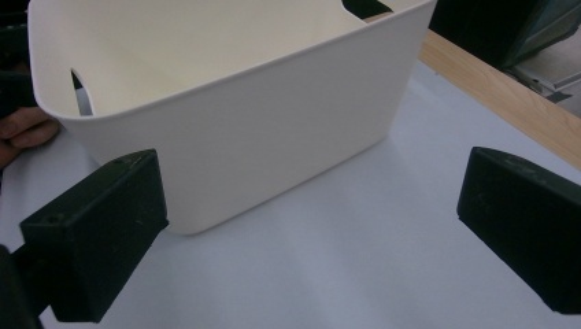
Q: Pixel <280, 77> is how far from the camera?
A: 0.161 meters
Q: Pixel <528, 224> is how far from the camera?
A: 0.070 meters
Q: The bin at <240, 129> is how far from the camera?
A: 0.176 meters
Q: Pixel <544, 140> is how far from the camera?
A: 0.324 meters
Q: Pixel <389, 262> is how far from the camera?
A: 0.233 meters
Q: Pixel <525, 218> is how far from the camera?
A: 0.071 meters
